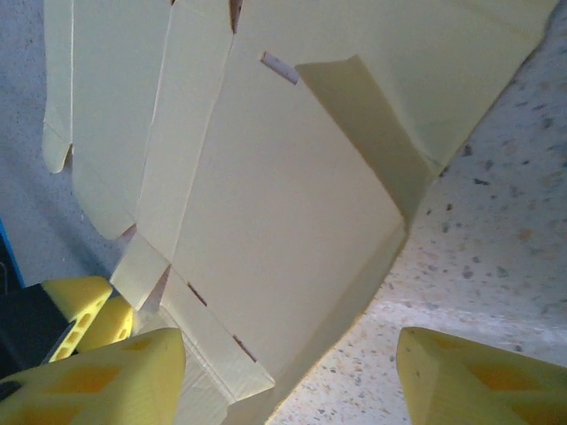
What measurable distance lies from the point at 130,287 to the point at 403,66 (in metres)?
0.23

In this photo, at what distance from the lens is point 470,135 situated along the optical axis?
0.10 m

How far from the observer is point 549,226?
0.10m

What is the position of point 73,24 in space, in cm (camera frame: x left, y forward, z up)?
(14.0, 22.7, 12.7)

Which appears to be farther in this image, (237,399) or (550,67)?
(237,399)

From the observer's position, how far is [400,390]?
14.1 centimetres

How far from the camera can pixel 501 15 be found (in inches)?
3.51

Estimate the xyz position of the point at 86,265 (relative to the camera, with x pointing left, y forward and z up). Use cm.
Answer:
(19.3, 33.5, -4.8)

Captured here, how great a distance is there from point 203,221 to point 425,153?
0.13m

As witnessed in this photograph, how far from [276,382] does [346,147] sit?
0.14 m

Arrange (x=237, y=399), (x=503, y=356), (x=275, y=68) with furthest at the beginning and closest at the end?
(x=237, y=399)
(x=275, y=68)
(x=503, y=356)

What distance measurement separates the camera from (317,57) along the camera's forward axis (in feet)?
0.41

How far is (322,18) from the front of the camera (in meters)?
0.12

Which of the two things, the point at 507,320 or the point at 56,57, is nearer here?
the point at 507,320

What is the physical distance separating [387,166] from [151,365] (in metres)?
0.09

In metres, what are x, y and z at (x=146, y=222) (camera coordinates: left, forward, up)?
(0.094, 0.235, -0.004)

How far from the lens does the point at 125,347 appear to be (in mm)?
78

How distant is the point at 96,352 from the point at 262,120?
0.11 metres

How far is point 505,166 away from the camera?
0.321 feet

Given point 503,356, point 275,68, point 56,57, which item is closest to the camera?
point 503,356

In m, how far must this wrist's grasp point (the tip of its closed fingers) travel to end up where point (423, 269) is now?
0.06

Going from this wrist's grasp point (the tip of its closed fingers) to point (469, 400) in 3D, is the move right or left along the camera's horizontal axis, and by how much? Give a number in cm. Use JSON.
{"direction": "right", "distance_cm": 3.0}

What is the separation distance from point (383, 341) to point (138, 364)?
10.1cm

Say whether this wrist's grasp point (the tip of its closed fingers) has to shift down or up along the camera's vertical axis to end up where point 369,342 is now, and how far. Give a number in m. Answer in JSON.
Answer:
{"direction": "down", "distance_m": 0.018}

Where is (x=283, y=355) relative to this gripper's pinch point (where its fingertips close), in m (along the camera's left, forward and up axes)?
(0.002, 0.089, -0.039)

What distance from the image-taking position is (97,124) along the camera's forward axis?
9.55 inches

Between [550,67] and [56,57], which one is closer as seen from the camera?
[550,67]
